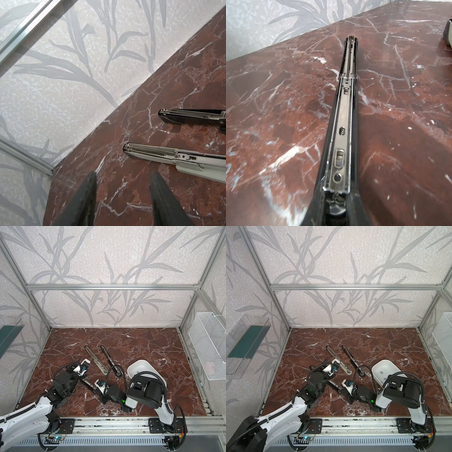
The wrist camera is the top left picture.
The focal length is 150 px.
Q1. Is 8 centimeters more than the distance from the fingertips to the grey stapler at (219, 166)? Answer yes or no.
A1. no

